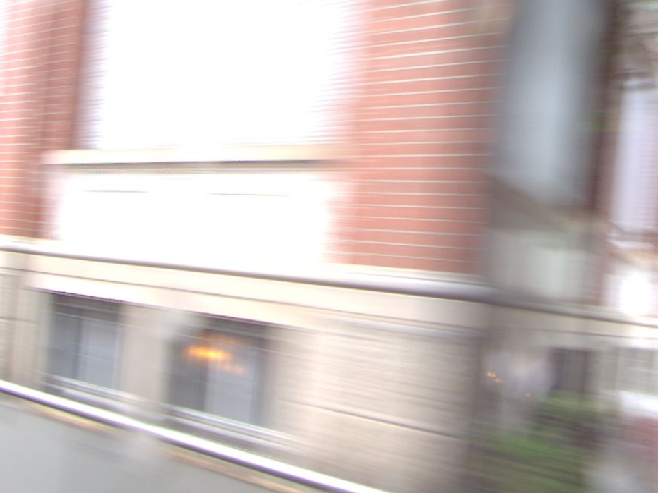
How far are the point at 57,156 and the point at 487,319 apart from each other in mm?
4448

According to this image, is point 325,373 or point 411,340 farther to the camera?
point 325,373

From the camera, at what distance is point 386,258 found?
446 centimetres

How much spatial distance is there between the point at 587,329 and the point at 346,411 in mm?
3502

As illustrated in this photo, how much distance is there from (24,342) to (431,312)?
4352 millimetres

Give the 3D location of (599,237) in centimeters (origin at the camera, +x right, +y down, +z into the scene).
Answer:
(287, -10, 723)

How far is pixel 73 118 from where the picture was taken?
273 inches

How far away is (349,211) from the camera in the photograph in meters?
4.77

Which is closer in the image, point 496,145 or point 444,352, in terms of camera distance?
point 444,352

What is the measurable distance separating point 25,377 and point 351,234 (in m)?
3.79

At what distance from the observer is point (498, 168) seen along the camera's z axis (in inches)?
182

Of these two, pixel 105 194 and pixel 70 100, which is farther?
pixel 70 100

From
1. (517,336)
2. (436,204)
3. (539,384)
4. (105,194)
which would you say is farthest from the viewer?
(105,194)

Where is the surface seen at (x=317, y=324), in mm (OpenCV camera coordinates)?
(-67, 492, 4560)

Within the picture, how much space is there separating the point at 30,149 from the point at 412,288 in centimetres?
445

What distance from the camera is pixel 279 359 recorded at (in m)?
5.21

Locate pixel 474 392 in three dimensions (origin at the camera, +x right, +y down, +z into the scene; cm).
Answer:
(92, 88, 425)

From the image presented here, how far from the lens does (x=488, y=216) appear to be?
457 cm

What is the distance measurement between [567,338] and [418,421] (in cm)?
281

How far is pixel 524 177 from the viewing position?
6.04 meters

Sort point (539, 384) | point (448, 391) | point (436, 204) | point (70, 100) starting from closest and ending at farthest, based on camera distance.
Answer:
1. point (448, 391)
2. point (436, 204)
3. point (539, 384)
4. point (70, 100)

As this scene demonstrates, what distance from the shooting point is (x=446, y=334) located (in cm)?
401

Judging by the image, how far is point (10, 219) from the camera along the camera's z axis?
6.97m
